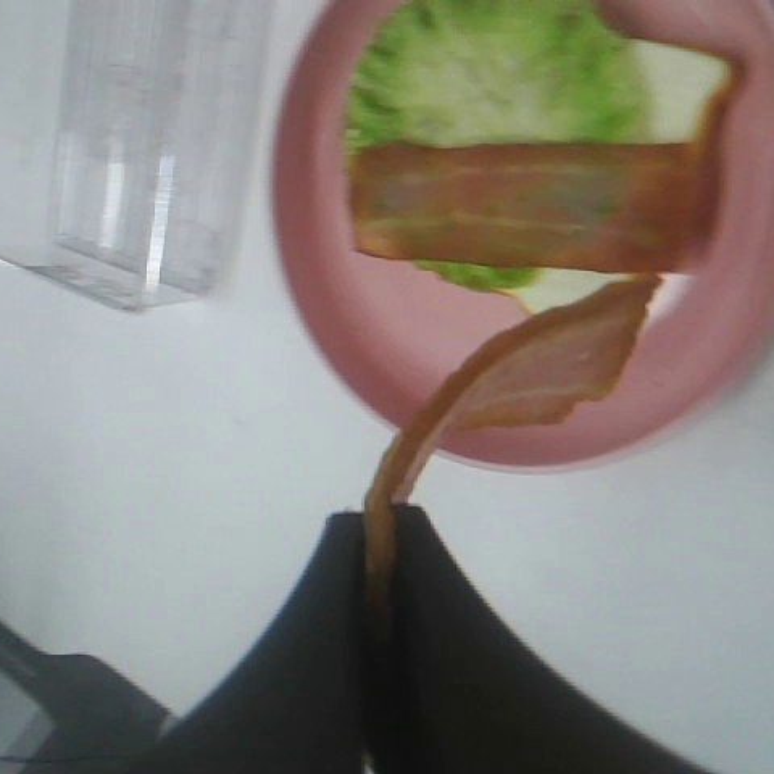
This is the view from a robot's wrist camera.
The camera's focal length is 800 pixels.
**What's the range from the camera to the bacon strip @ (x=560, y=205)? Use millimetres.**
278

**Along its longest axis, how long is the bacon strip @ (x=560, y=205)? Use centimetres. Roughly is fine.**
13

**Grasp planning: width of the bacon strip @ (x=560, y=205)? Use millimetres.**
42

